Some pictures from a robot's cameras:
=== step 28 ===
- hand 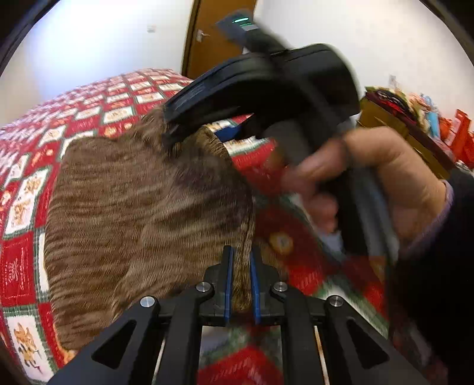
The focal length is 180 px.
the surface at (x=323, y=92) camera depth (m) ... 0.092
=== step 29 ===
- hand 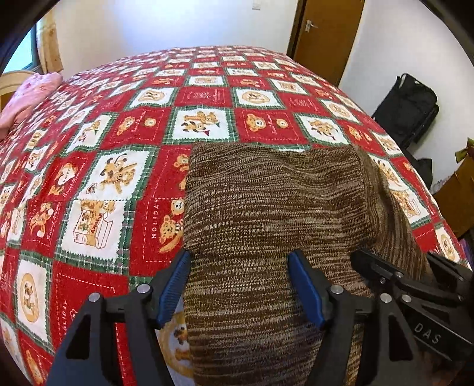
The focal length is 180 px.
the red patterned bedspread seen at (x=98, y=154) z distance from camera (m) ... 0.164
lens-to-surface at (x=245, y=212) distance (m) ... 0.116
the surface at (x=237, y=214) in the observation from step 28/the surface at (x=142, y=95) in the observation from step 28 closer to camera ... surface at (x=237, y=214) in the observation from step 28
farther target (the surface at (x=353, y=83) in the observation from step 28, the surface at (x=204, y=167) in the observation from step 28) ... surface at (x=204, y=167) in the observation from step 28
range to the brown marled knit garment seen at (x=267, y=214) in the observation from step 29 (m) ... 0.118
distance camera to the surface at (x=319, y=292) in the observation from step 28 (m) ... 0.137
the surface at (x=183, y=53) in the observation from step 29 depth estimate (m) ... 0.516
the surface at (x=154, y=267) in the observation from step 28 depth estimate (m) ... 0.118
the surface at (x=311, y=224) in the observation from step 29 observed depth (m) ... 0.121
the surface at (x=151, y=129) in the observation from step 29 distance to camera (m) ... 0.194
